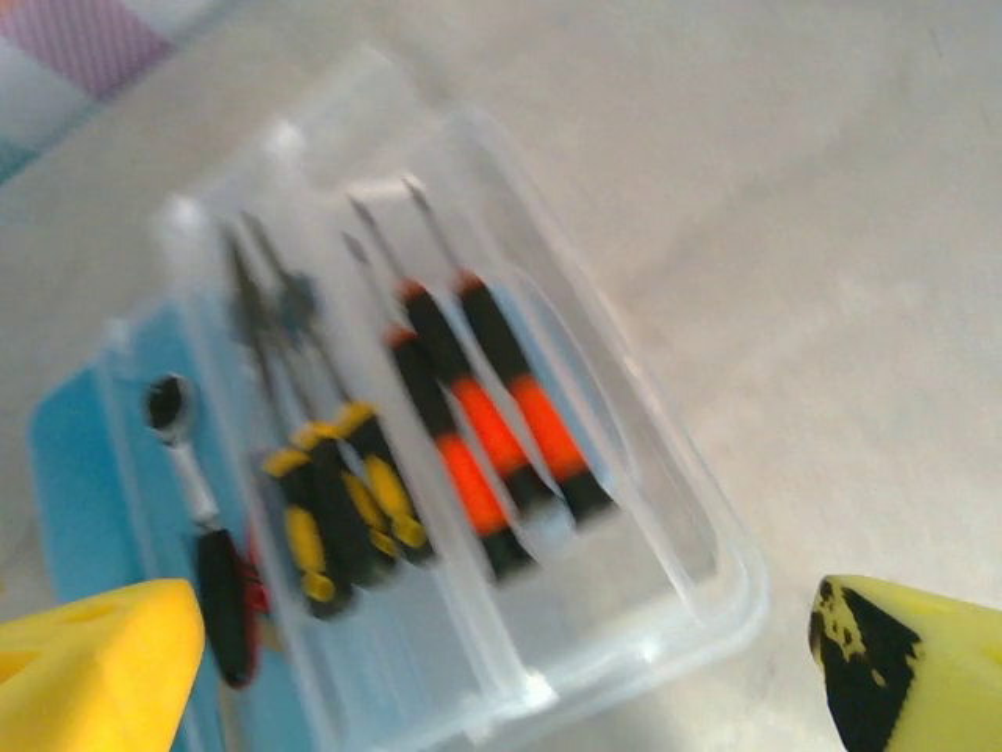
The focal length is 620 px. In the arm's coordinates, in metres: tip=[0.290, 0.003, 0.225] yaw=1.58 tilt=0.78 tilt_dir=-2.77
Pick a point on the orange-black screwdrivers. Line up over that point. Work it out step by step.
Orange-black screwdrivers: pixel (493, 411)
Spot straight below the gripper: (657, 563)
Offset right in the picture ≈ -0.037 m
Offset up in the picture ≈ 0.052 m
Picture right, in the arm's axes = (cos(yaw), sin(yaw)) = (cos(1.58), sin(1.58)) = (-0.009, 1.000)
Picture up, in the arm's axes = (-sin(yaw), cos(yaw)) = (-1.000, -0.009)
Move = offset right * picture right + offset up * picture up = -0.037 * (-0.009, 1.000) + 0.052 * (-1.000, -0.009) = (-0.052, -0.037) m
Target = tip + move = (0.290, 0.003) + (-0.052, -0.037) = (0.238, -0.034) m
Distance to move = sqrt((-0.052)^2 + (-0.037)^2) = 0.064 m
Lined up already (within 0.02 m)? 0.064 >= 0.02, so no
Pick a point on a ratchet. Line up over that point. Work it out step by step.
Ratchet: pixel (201, 525)
Spot straight below the gripper: (657, 563)
Offset right in the picture ≈ -0.194 m
Offset up in the picture ≈ 0.019 m
Picture right, in the arm's axes = (cos(yaw), sin(yaw)) = (cos(1.58), sin(1.58)) = (-0.009, 1.000)
Picture up, in the arm's axes = (-sin(yaw), cos(yaw)) = (-1.000, -0.009)
Move = offset right * picture right + offset up * picture up = -0.194 * (-0.009, 1.000) + 0.019 * (-1.000, -0.009) = (-0.017, -0.194) m
Target = tip + move = (0.290, 0.003) + (-0.017, -0.194) = (0.273, -0.191) m
Distance to move = sqrt((-0.017)^2 + (-0.194)^2) = 0.195 m
Lined up already (within 0.02 m)? 0.195 >= 0.02, so no
